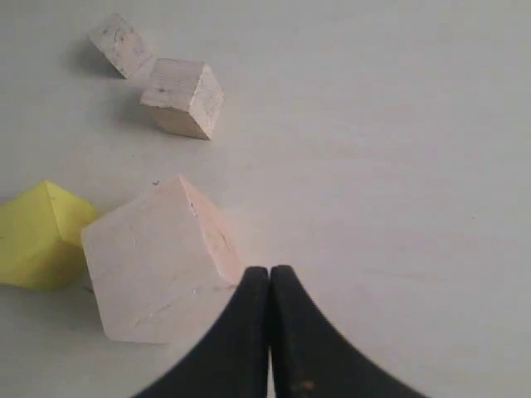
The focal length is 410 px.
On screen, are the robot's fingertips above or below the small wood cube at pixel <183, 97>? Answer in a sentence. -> In the camera image, the robot's fingertips are below the small wood cube at pixel <183, 97>.
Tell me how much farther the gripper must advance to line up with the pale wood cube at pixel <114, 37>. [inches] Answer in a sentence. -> The approach depth from the fingertips to the pale wood cube at pixel <114, 37> is about 13.4 inches.
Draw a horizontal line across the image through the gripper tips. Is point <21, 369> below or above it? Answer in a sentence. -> Point <21, 369> appears below the gripper tips in the image.
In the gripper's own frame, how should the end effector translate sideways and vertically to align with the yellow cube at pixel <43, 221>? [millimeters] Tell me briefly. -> You'd move 171 millimeters left and 66 millimeters down.
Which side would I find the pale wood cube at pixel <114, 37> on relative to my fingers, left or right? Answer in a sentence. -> To bring the tool in line with the pale wood cube at pixel <114, 37>, nudge it left.
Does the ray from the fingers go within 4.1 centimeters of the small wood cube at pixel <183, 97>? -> no
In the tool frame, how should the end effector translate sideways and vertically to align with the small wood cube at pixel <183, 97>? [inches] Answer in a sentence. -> It's 2.6 inches left and 0.9 inches up in the gripper's frame.
